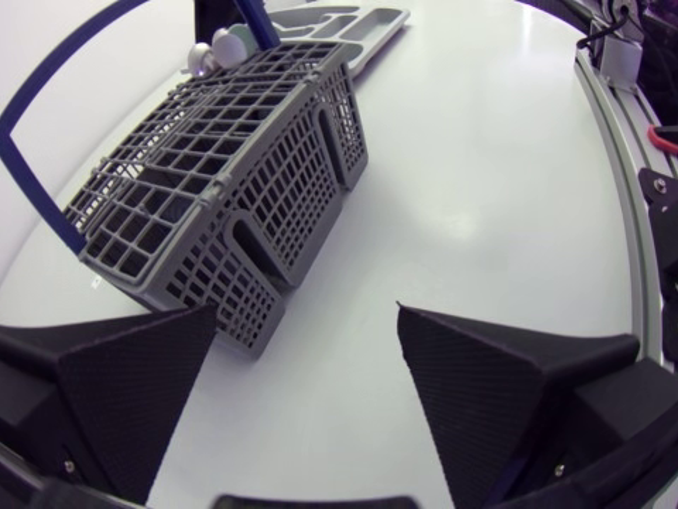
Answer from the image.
How far is the spot at pixel column 157, row 235 from me, looking through this camera?
[A] 13.2 centimetres
[B] 19.8 centimetres
[C] 29.6 centimetres
[D] 44.2 centimetres
-> A
How far is the spot at pixel column 351, row 420 from me, looking through this camera?
[A] 46.3 centimetres
[B] 28.9 centimetres
[C] 18.0 centimetres
-> C
How far is the spot at pixel column 106, row 205 from me, looking through this camera?
[A] 15.1 centimetres
[B] 38.7 centimetres
[C] 24.2 centimetres
-> A
How far is the spot at pixel column 341, row 368 from me, looking through this camera?
[A] 35.4 centimetres
[B] 20.0 centimetres
-> B
How far is the spot at pixel column 321, row 75 from me, looking through this camera?
[A] 33.7 centimetres
[B] 62.4 centimetres
[C] 18.2 centimetres
-> C
